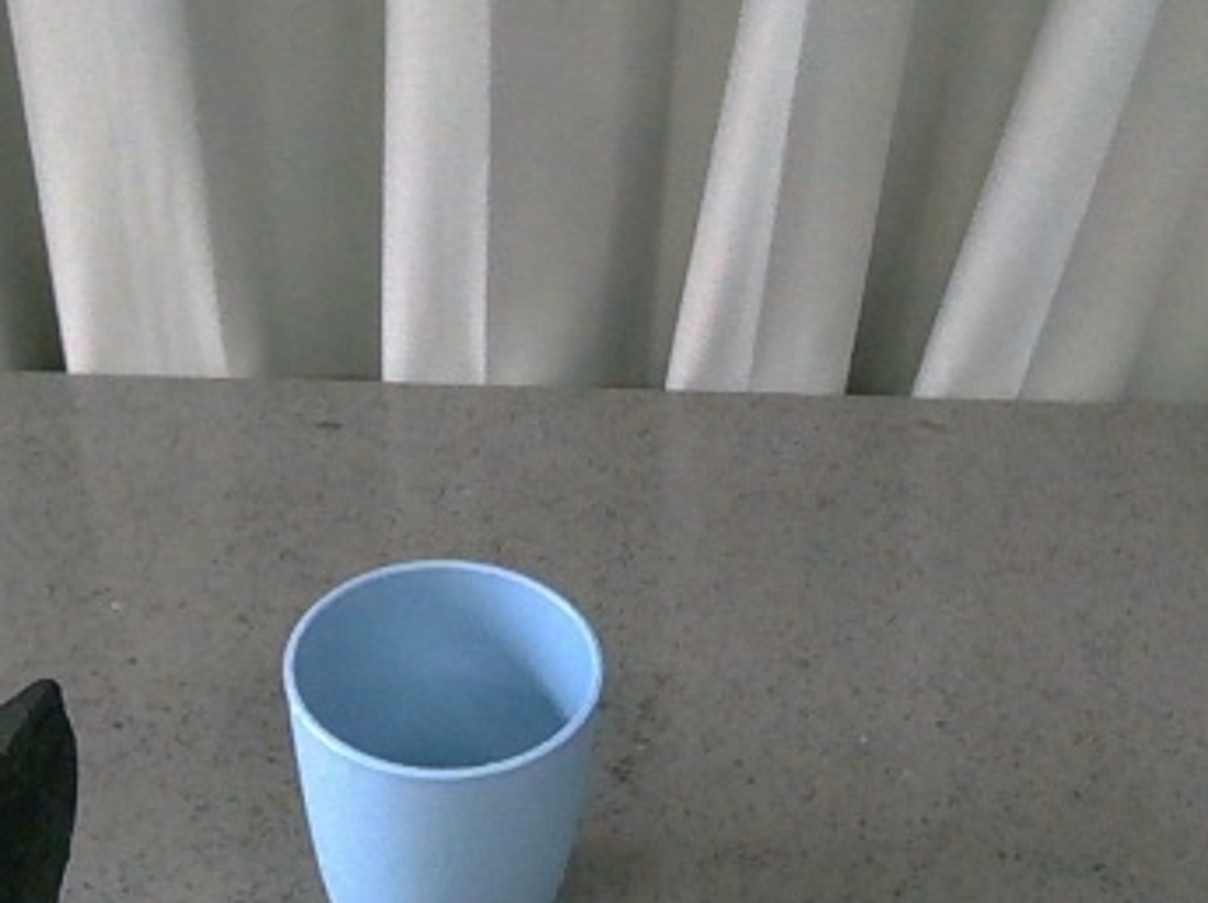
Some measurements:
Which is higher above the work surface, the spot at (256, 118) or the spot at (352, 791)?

It's the spot at (256, 118).

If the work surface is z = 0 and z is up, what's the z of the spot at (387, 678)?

Its height is 0.076 m.

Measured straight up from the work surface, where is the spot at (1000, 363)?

Its height is 0.022 m.

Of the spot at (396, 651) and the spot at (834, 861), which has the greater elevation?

The spot at (396, 651) is higher.

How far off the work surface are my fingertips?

The drop is 0.263 m.

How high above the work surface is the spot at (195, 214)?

It's 0.087 m up.

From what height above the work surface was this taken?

It's 0.335 m up.

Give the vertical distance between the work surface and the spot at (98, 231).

It's 0.076 m up.

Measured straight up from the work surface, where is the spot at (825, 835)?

It's 0.000 m up.

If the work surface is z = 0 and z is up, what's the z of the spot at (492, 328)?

It's 0.034 m up.

